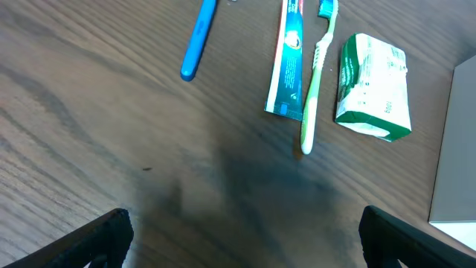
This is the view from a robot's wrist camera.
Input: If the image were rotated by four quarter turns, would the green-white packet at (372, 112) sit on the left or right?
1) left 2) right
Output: 2
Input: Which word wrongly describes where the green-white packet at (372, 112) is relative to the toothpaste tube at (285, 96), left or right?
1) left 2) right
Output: 1
